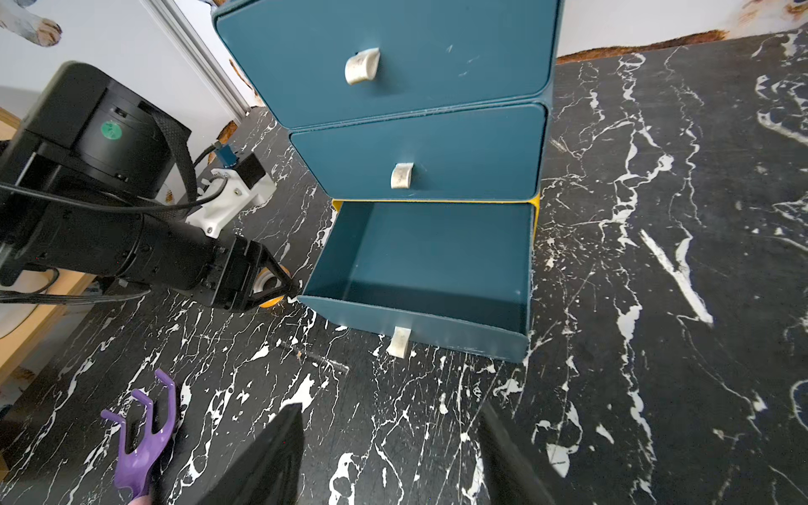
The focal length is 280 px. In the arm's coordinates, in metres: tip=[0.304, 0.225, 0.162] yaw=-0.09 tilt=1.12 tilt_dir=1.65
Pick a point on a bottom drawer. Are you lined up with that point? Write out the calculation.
Bottom drawer: at (422, 267)
Where the gripper would land if lowered straight down: (458, 450)
Error right in the picture ≈ -0.017 m
Error up in the picture ≈ 0.151 m
Picture right, in the arm's axes = (cos(yaw), sin(yaw)) = (cos(-0.09), sin(-0.09)) = (0.996, -0.090)
Picture up, in the arm's axes = (-sin(yaw), cos(yaw)) = (0.090, 0.996)
Move = error right × picture right + error up × picture up = -0.017 × (0.996, -0.090) + 0.151 × (0.090, 0.996) = (-0.003, 0.152) m
Goal = tip + move = (0.304, 0.225) + (-0.003, 0.152) = (0.301, 0.377) m
Length of the move = √((-0.003)² + 0.152²) = 0.152 m
Lined up (within 0.02 m)? 0.152 ≥ 0.02, so no
